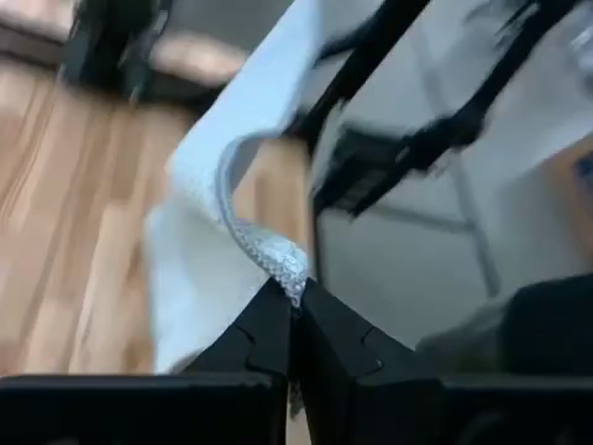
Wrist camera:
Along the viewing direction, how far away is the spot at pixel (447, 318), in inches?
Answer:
Roughly 68.7 in.
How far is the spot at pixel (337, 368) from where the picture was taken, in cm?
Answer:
Looks like 6.5 cm.
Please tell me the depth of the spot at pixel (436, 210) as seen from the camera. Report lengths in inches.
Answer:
Approximately 80.0 in.
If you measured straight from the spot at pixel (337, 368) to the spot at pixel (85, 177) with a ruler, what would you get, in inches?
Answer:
They're about 21.2 in apart.
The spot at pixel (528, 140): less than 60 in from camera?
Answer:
No
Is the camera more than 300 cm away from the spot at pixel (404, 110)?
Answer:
No
